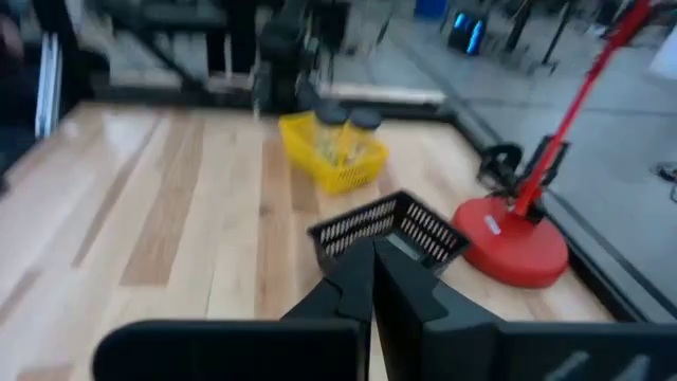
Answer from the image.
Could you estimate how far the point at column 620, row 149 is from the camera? 113.5 in
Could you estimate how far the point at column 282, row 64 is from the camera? 24.7 in
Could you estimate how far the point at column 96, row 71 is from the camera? 25.5 in
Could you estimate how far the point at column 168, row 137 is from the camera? 22.2 in
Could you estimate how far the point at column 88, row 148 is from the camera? 20.0 in
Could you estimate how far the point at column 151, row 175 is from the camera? 19.0 in
